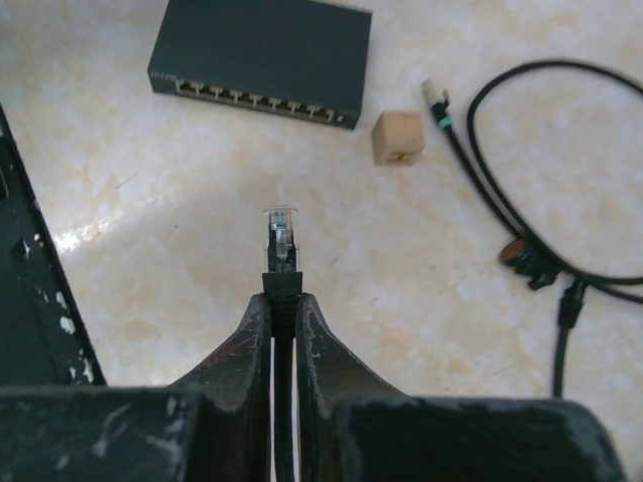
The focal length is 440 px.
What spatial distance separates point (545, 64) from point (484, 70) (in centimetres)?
6.0

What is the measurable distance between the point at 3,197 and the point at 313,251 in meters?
0.21

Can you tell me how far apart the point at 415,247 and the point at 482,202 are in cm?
7.1

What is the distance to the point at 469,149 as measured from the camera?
0.36 meters

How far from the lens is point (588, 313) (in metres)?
0.33

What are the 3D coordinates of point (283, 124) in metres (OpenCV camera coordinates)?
(-0.030, -0.091, 0.338)

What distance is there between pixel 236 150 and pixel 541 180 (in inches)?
9.74

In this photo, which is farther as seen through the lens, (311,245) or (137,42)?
(137,42)

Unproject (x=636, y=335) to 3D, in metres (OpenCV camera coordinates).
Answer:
(0.236, 0.071, 0.335)

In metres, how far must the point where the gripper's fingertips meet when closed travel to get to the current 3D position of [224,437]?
0.11

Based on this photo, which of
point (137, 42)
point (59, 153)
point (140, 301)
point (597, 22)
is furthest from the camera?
point (597, 22)

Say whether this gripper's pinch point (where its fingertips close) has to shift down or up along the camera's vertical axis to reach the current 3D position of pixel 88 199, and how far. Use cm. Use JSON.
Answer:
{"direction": "up", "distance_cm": 5.1}

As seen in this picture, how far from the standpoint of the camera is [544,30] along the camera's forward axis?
41.9 centimetres

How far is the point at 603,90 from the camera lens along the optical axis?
40.8 centimetres

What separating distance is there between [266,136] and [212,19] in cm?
9.8

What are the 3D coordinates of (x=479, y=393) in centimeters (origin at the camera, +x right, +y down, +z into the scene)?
(10.8, 10.4, 30.0)

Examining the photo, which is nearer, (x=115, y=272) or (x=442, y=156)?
(x=115, y=272)

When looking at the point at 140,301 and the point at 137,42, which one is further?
the point at 137,42

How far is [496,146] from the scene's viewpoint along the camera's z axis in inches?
14.44

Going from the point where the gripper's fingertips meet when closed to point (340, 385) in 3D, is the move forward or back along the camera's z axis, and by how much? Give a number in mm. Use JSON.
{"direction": "back", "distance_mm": 72}

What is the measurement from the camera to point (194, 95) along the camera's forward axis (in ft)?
1.07

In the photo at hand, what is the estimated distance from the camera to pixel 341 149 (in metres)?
0.34

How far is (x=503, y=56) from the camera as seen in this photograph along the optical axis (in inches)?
15.73

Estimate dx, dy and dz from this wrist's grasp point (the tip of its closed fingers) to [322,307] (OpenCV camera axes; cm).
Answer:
(1.2, 2.4, 15.0)

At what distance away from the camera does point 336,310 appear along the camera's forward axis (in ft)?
0.98

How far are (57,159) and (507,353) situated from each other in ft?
1.14

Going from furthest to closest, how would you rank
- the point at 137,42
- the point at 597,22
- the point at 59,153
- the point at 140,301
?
the point at 597,22
the point at 137,42
the point at 59,153
the point at 140,301
